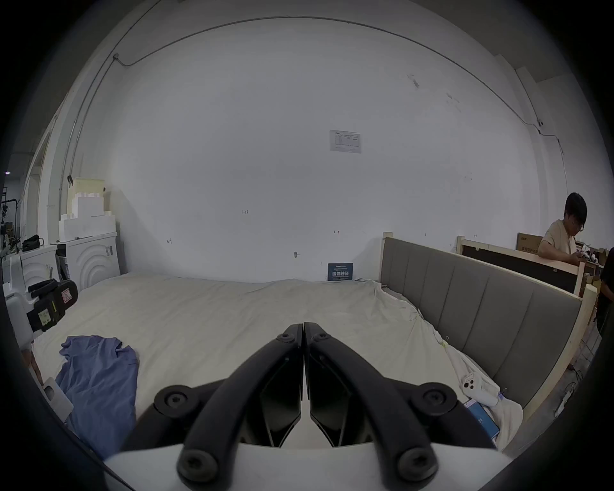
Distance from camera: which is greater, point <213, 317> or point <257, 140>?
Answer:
Point <257, 140>.
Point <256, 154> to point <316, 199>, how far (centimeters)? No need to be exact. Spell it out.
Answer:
Fifty centimetres.
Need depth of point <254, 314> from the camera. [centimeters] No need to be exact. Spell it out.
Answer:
Seventy-three centimetres.
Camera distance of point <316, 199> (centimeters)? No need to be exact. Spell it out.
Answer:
One hundred sixteen centimetres.
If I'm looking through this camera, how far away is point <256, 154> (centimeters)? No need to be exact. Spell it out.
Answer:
One hundred eight centimetres.
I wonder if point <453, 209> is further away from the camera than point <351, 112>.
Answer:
Yep.
